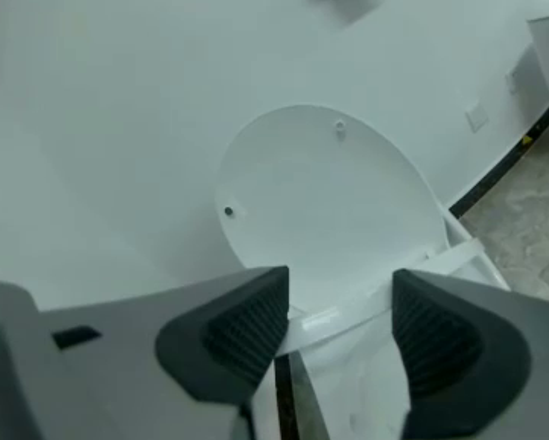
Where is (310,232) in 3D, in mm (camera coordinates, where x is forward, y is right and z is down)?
(416, 64, 23)

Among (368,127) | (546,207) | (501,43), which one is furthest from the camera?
(546,207)

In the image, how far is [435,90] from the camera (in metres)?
0.508

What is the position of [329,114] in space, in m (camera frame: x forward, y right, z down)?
(0.303, 0.076, -0.151)

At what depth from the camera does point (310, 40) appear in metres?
0.468

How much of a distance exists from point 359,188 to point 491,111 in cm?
72.7

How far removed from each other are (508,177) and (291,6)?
41.75 inches

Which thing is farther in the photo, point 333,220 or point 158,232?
point 158,232

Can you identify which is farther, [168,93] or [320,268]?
[168,93]

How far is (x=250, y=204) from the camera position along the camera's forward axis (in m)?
0.417

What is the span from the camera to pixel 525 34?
1.075ft

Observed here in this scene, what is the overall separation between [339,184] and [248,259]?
229 mm

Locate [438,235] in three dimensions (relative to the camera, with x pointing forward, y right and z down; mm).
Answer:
(340, 278, 41)

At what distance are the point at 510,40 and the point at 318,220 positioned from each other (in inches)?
37.26

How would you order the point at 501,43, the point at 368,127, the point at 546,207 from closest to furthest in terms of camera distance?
the point at 368,127 < the point at 501,43 < the point at 546,207

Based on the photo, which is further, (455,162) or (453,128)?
(455,162)

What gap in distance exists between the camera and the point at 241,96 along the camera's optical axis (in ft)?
1.845

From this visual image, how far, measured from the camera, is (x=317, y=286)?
468mm

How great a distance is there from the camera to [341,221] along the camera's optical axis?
39.1 centimetres

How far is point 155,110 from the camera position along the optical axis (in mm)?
589

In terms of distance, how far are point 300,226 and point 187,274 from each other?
0.656 meters

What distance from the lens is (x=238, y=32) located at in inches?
18.50

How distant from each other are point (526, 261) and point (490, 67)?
27.13 inches
